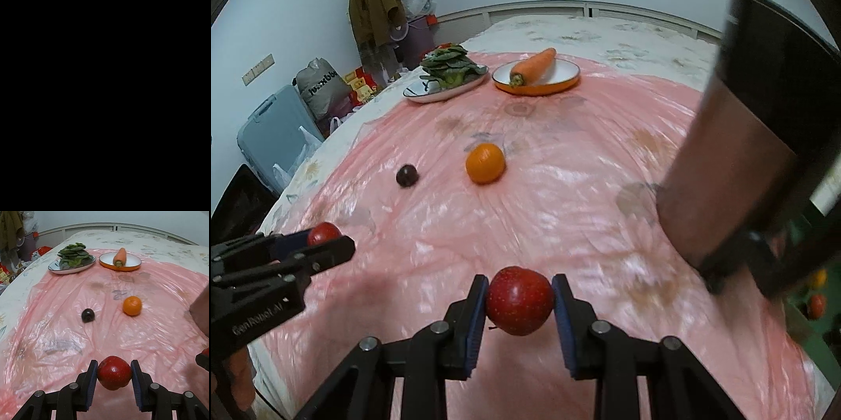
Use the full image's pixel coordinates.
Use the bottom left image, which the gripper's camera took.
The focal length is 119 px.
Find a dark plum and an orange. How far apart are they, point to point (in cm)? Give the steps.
Dark plum: pixel (88, 315), depth ≈ 23.2 cm
Orange: pixel (132, 305), depth ≈ 24.5 cm
Offset in the image plane ≈ 9.3 cm
Depth offset = 24.5 - 23.2 = 1.3 cm
Distance = √(offset in the image plane² + depth offset²) = √(9.3² + 1.3²) = 9.4 cm
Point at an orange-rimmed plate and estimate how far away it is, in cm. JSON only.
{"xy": [132, 264], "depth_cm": 40.3}
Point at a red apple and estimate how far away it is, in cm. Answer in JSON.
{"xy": [114, 372], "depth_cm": 9.8}
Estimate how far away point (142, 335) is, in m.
0.229
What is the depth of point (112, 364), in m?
0.101
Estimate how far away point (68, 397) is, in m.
0.062
